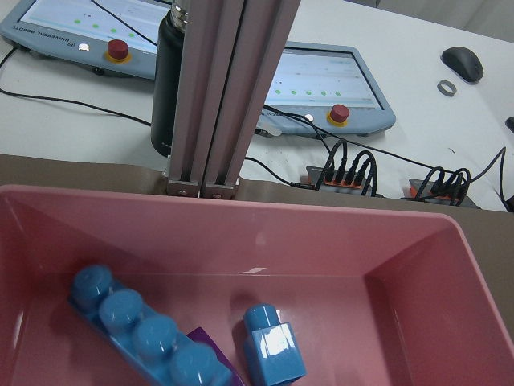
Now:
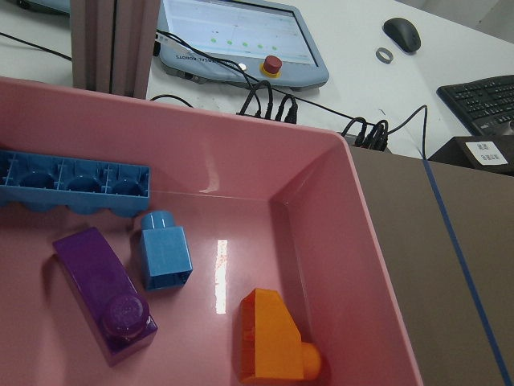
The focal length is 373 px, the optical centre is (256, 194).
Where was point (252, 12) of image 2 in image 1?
[312, 58]
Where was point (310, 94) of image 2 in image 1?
[376, 138]
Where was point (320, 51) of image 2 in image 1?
[381, 90]
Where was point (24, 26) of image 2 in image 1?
[100, 92]
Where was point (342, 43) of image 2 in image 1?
[402, 79]
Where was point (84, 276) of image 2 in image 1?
out of view
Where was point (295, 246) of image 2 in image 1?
[397, 328]
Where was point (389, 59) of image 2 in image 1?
[452, 91]
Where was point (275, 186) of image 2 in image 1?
[372, 264]
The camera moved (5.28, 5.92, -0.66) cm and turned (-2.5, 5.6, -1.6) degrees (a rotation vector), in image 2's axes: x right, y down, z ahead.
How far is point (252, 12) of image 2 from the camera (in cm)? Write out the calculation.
Match in image 1: (312, 58)
Lens distortion: small
With the camera's turn undone = (312, 58) rotated by (2.5, -5.6, 1.6) degrees = (280, 42)
Shift in y = 42 - 12 = 30 px
Pixels from centre = 42 - 194 = -152 px
Depth = (focal length * move down - pixels from centre * move ahead) / shift = (373 * 5.92 - (-152) * (-0.66)) / 30 = (2208.16 - 100.32) / 30 = 2107.84 / 30 = 70.3 cm
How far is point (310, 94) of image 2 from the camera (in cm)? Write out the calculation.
Match in image 1: (376, 138)
Lens distortion: small
With the camera's turn undone = (376, 138) rotated by (2.5, -5.6, 1.6) degrees = (339, 126)
Shift in y = 126 - 94 = 32 px
Pixels from centre = 126 - 194 = -68 px
Depth = (focal length * move down - pixels from centre * move ahead) / shift = (373 * 5.92 - (-68) * (-0.66)) / 32 = (2208.16 - 44.88) / 32 = 2163.28 / 32 = 67.6 cm
